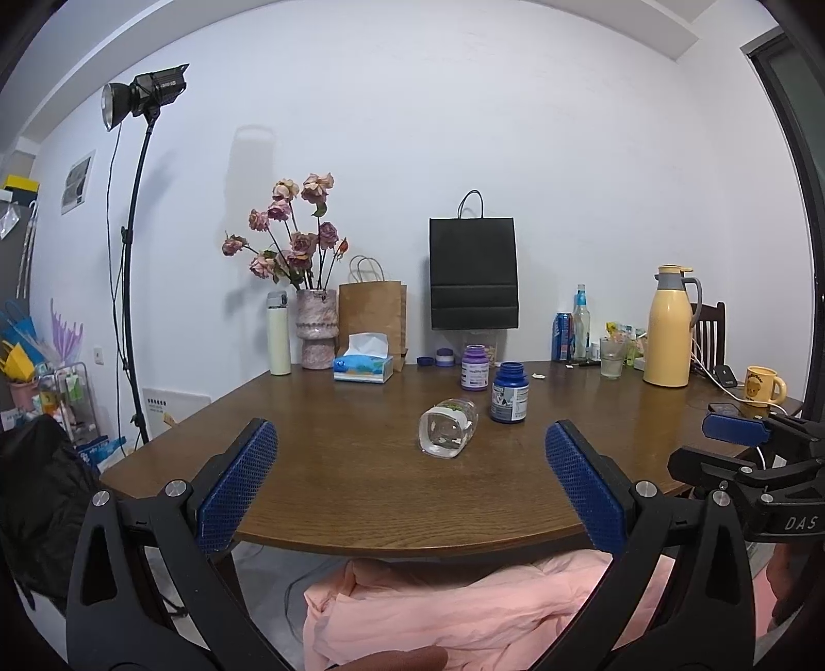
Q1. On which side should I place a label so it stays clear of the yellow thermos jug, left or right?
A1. Left

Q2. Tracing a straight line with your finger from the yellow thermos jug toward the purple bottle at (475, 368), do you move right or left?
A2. Left

